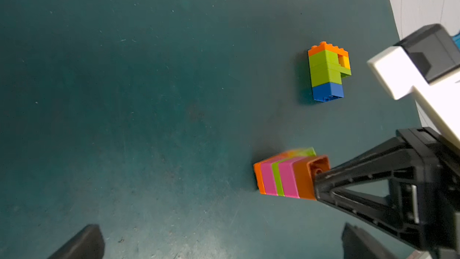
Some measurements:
> how much distance between gripper fingers and the blue brick located at x=330, y=91
Roughly is fine.
About 30 cm
> Could you estimate how far the lime-and-blue build is from the camera? Roughly is fine.
About 36 cm
> To center the gripper on the lime-and-blue build, go left or right?
Right
